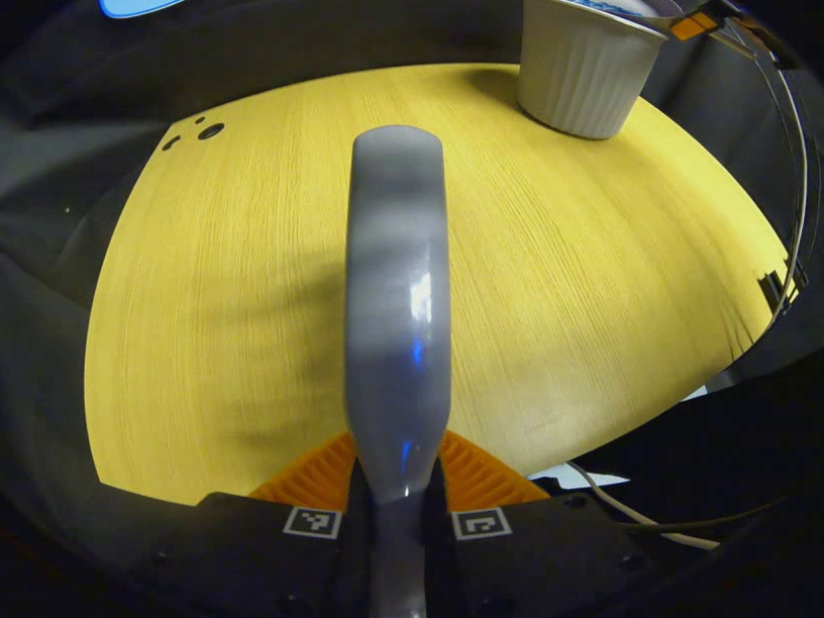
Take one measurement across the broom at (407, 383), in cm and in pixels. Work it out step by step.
Real size ≈ 3.8 cm
Edge pixels: (345, 383), (450, 383)
Size in the image = 450 − 345 = 105 px
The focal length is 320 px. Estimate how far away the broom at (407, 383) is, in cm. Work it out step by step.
Distance from the camera = focal length × real size ÷ size in the image = 320 × 3.8 ÷ 105 = 11.6 cm
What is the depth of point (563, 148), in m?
0.389
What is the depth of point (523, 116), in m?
0.434
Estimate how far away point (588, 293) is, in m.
0.279
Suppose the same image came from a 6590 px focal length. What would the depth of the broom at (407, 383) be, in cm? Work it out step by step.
Distance from the camera = focal length × real size ÷ size in the image = 6590 × 3.8 ÷ 105 = 238.5 cm
